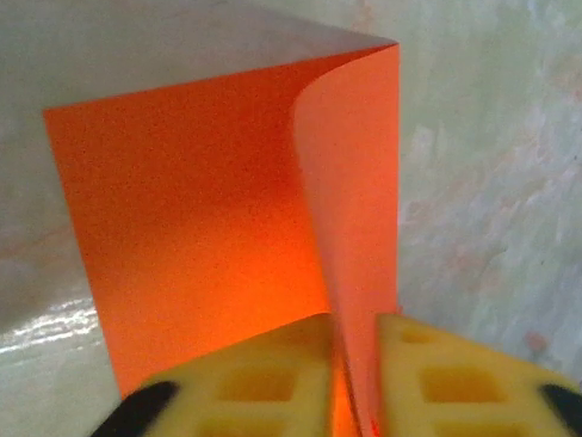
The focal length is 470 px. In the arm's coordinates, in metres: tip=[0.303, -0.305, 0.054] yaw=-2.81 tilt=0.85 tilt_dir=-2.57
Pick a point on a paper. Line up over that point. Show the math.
Paper: at (208, 221)
Where the gripper would land: (245, 243)
Offset right in the image ≈ -0.010 m
Offset up in the image ≈ 0.009 m
Image right, in the arm's axes = (cos(yaw), sin(yaw)) = (cos(-2.81), sin(-2.81)) = (-0.946, -0.326)
Image up, in the arm's axes = (-sin(yaw), cos(yaw)) = (0.326, -0.946)
Move = offset right * image right + offset up * image up = -0.010 * (-0.946, -0.326) + 0.009 * (0.326, -0.946) = (0.012, -0.005) m
New position = tip + move = (0.303, -0.305) + (0.012, -0.005) = (0.315, -0.310) m
Distance to move = sqrt(0.012^2 + (-0.005)^2) = 0.013 m
Lined up already (within 0.02 m)? 0.013 < 0.02, so yes
